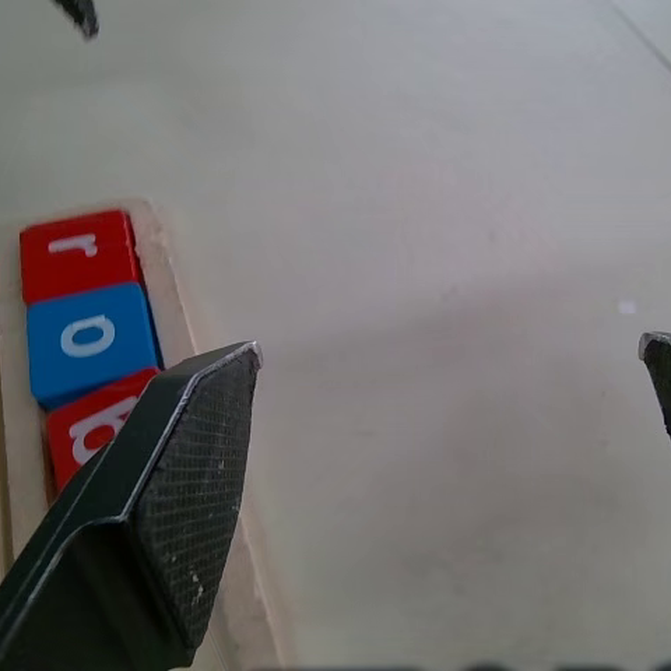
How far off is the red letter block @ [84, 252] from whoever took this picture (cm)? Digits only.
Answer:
16.4
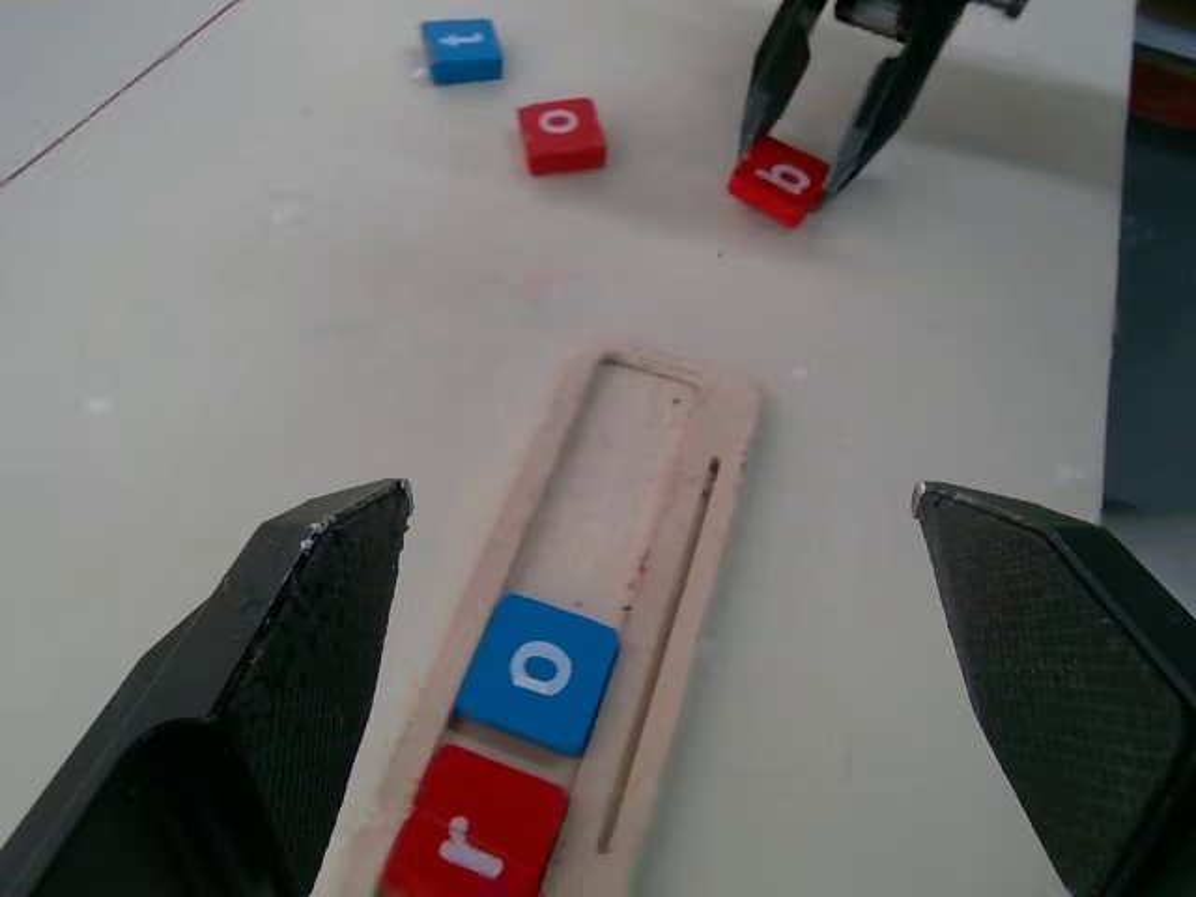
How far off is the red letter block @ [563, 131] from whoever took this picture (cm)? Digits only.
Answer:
27.6
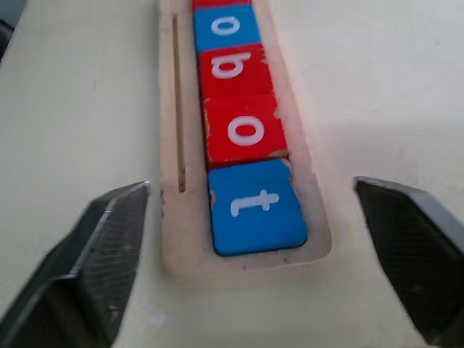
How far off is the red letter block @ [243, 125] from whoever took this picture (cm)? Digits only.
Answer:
11.3
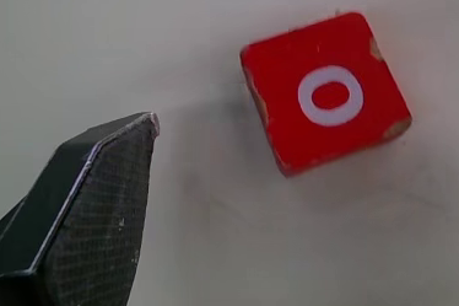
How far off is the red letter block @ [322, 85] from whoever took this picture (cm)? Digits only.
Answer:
10.7
